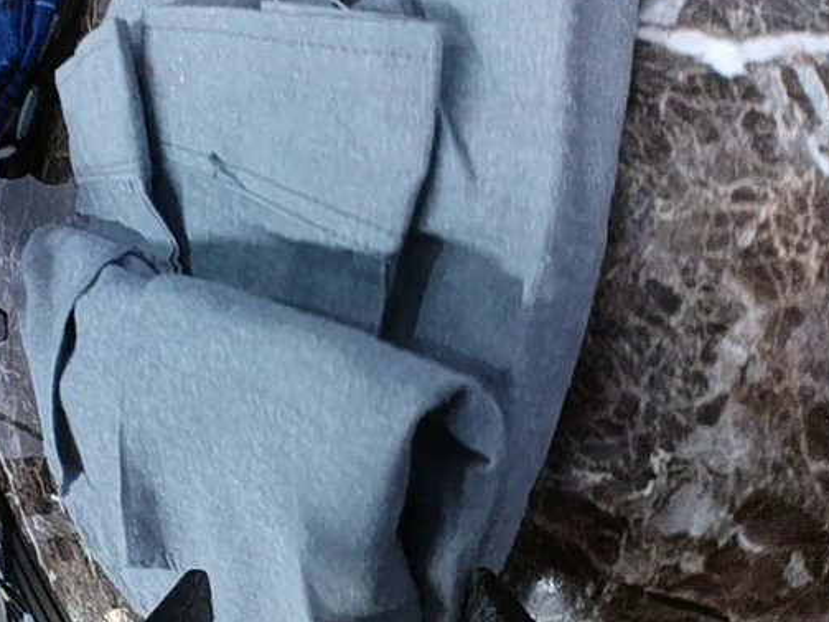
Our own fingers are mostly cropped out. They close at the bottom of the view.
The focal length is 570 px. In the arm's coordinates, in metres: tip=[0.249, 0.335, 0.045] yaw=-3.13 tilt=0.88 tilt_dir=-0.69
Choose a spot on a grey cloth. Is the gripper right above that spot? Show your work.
Grey cloth: at (305, 315)
Where the gripper would land: (340, 595)
Error right in the image ≈ -0.008 m
Error up in the image ≈ 0.051 m
Image right, in the arm's axes = (cos(yaw), sin(yaw)) = (cos(-3.13), sin(-3.13)) = (-1.000, -0.012)
Image up, in the arm's axes = (-sin(yaw), cos(yaw)) = (0.012, -1.000)
Move = error right · image right + error up · image up = -0.008 · (-1.000, -0.012) + 0.051 · (0.012, -1.000) = (0.009, -0.051) m
Goal = tip + move = (0.249, 0.335) + (0.009, -0.051) = (0.258, 0.284) m
Distance to move = √(0.009² + (-0.051)²) = 0.052 m
Lined up (within 0.02 m)? 0.052 ≥ 0.02, so no
